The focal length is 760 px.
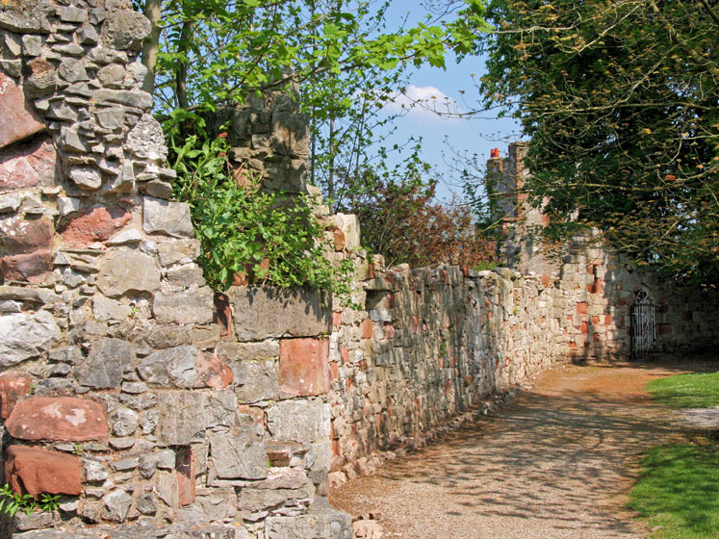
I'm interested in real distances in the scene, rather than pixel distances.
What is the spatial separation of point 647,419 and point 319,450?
8022 millimetres

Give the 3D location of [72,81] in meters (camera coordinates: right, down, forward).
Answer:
(-1.53, -1.00, 4.10)

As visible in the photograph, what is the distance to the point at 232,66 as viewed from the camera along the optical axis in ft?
20.9

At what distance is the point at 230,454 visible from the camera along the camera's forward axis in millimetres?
4712

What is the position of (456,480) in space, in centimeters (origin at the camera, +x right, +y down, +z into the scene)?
(111, 240, 864)

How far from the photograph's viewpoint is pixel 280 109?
5.74m

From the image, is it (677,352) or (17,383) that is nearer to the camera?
(17,383)

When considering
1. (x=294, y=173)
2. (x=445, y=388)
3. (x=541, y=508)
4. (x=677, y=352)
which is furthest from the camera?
(x=677, y=352)

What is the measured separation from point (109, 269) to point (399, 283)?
6.45m

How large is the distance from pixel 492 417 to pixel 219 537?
30.5 ft

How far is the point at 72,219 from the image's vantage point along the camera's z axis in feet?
13.8

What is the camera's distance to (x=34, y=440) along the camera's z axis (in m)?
3.84

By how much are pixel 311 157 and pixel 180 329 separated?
8759 millimetres

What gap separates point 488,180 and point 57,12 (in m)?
10.6

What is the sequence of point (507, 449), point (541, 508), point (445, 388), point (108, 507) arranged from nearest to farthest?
point (108, 507) → point (541, 508) → point (507, 449) → point (445, 388)

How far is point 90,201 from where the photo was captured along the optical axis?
13.9ft

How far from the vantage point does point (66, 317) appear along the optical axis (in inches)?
160

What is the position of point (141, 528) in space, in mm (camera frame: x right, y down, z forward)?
(-1128, 1340, 3957)

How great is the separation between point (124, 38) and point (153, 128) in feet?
1.65

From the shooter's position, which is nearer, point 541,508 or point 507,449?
point 541,508

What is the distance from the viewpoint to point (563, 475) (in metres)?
8.88

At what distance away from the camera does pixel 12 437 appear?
3.88 metres

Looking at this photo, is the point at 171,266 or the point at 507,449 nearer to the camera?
the point at 171,266
